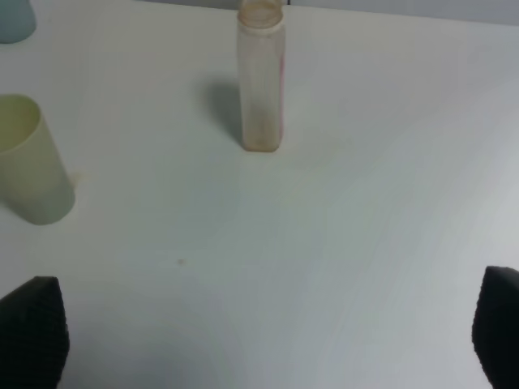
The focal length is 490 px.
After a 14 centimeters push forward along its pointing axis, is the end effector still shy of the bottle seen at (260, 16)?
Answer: Yes
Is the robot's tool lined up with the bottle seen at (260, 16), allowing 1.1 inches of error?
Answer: No
